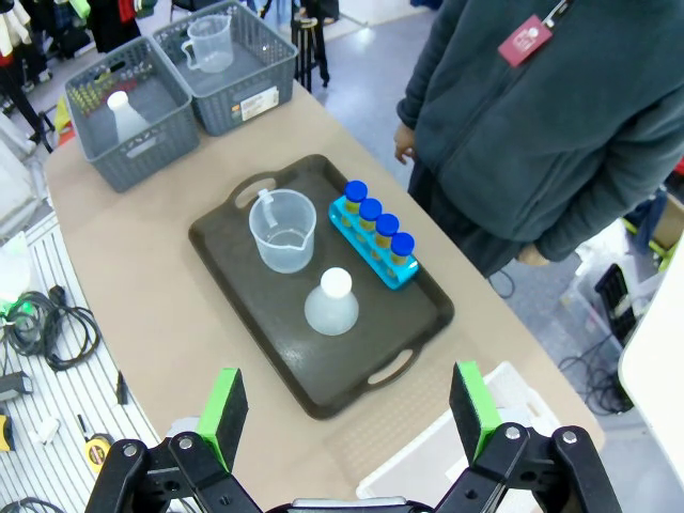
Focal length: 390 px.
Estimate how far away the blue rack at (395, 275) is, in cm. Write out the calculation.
True span ≈ 17.6 cm
Edges: (332, 203), (409, 280)
Span in the image = √((409 - 332)² + (280 - 203)²) = 109 px
Depth = focal length × true span / span in the image = 390 × 17.6 / 109 = 63.0 cm
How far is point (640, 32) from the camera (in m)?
0.303
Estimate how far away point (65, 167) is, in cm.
68.9
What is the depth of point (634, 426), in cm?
73.7
